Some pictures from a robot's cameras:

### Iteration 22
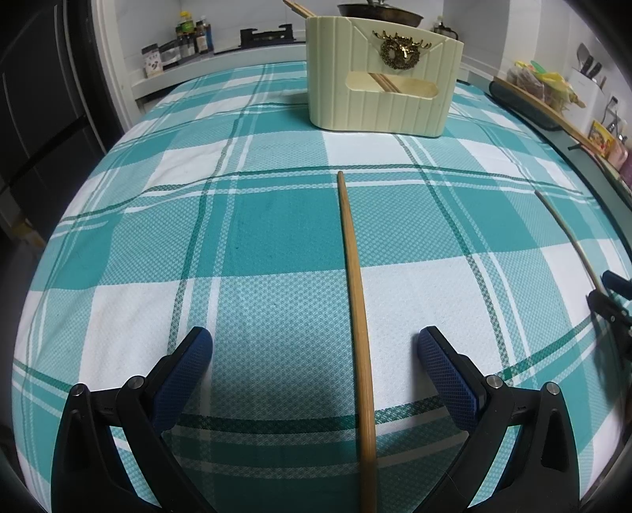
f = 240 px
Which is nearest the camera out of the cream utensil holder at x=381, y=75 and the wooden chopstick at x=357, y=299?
the wooden chopstick

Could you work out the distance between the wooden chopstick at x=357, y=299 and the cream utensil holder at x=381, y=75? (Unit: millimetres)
204mm

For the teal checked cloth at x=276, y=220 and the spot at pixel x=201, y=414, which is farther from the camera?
the teal checked cloth at x=276, y=220

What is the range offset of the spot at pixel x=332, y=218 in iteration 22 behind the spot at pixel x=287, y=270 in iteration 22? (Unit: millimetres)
22mm

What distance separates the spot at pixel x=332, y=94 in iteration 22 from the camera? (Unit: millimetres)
192mm


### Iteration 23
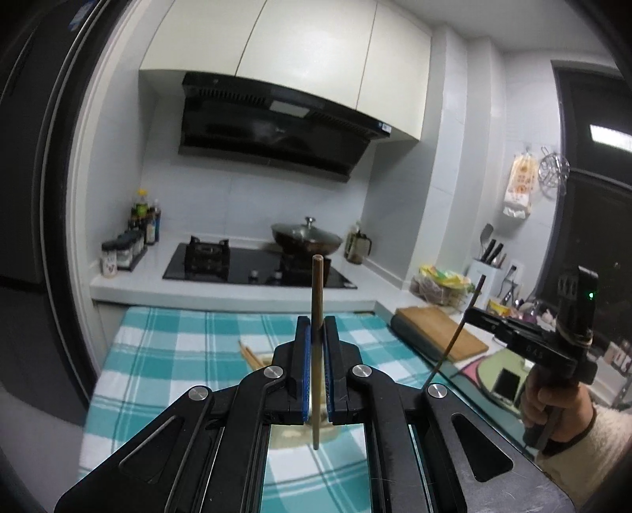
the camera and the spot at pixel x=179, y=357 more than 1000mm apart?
no

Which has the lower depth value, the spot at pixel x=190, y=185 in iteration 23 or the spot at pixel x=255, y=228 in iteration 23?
the spot at pixel x=190, y=185 in iteration 23

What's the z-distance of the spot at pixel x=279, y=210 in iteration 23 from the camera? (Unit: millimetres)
1260mm


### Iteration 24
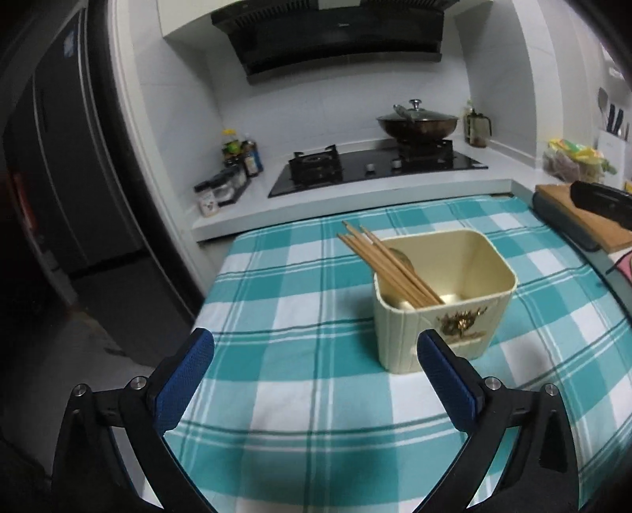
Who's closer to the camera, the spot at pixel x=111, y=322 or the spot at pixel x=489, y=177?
the spot at pixel x=489, y=177


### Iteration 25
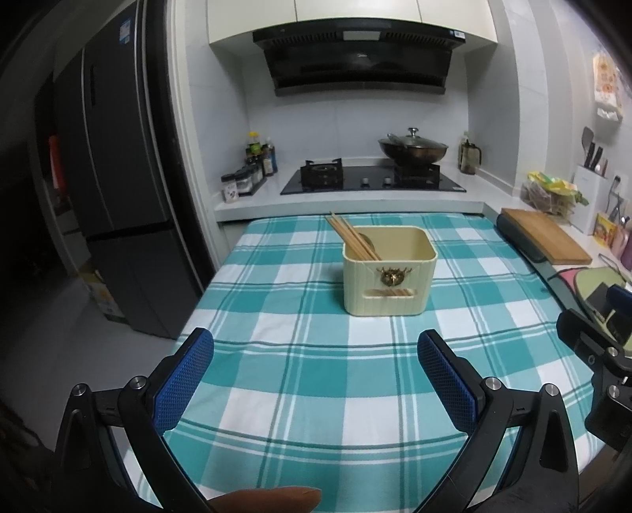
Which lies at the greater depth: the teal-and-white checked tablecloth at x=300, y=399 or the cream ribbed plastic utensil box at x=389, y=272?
the cream ribbed plastic utensil box

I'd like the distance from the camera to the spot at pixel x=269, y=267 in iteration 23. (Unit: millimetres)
1020mm

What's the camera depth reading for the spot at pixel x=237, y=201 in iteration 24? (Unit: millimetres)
789mm

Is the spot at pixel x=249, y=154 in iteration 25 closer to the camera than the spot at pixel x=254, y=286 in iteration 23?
no

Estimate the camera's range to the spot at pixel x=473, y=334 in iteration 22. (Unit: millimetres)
105mm

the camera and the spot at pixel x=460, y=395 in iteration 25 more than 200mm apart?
no

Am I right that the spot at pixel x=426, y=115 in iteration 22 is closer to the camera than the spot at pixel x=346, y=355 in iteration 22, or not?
no

